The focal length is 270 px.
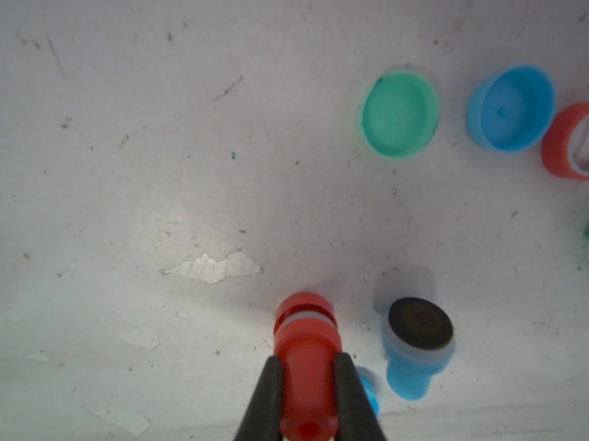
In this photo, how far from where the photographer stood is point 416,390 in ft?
0.368

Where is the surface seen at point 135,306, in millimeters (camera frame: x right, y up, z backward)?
(-67, -34, -117)

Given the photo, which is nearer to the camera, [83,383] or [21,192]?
[21,192]

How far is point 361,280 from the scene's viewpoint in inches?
4.46

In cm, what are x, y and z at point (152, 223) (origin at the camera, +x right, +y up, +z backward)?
(-5.5, -0.1, -10.6)

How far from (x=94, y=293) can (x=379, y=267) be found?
0.390ft

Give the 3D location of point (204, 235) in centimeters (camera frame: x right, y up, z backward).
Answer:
(-3.5, -0.5, -10.8)

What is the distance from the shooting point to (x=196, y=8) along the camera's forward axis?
86mm

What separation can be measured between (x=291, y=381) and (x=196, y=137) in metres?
0.082

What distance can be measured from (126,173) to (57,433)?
130 mm

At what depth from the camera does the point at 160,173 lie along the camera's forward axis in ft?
0.331

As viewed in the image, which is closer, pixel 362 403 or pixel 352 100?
pixel 362 403

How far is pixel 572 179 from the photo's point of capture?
10.1 cm

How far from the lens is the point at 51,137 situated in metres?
0.098

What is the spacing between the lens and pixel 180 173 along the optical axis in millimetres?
101

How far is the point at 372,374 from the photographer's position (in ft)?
0.418

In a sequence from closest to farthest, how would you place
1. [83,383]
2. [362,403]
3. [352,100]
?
[362,403] < [352,100] < [83,383]

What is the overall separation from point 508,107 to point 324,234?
0.257 ft

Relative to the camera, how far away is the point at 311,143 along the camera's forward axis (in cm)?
9.8

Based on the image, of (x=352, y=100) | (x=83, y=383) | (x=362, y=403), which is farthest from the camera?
(x=83, y=383)

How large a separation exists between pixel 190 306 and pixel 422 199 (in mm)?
105

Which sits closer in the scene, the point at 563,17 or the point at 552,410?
the point at 563,17

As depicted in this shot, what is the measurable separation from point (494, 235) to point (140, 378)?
16.7cm
